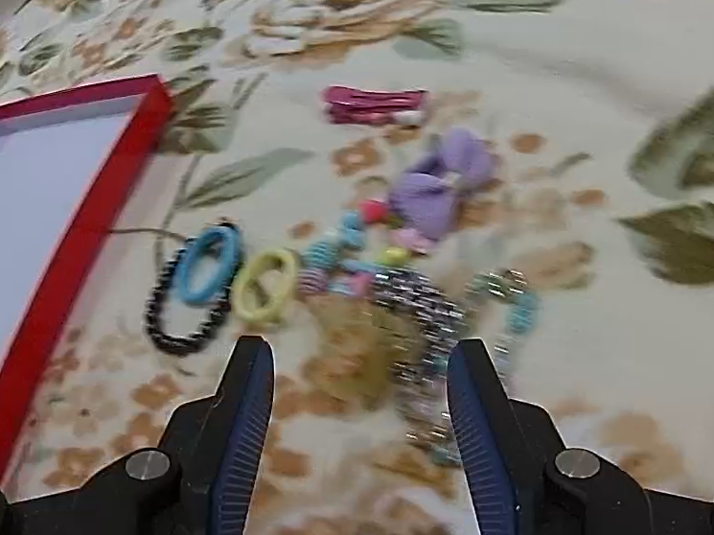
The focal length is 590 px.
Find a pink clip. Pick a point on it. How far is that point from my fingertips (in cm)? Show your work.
Where the fingertips would meet: at (357, 362), depth ≈ 12.9 cm
Pink clip: at (365, 107), depth ≈ 31.1 cm
Ahead = object depth − fingertip depth = 31.1 − 12.9 = 18.2 cm
Right of the fingertips ≈ 0.6 cm
Down from the fingertips ≈ -8.5 cm
Straight-line distance = √(ahead² + right² + down²) = √(18.2² + 0.6² + (-8.5)²) = 20.1 cm
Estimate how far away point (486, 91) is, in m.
0.291
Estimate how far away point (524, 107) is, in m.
0.274
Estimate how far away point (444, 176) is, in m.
0.248
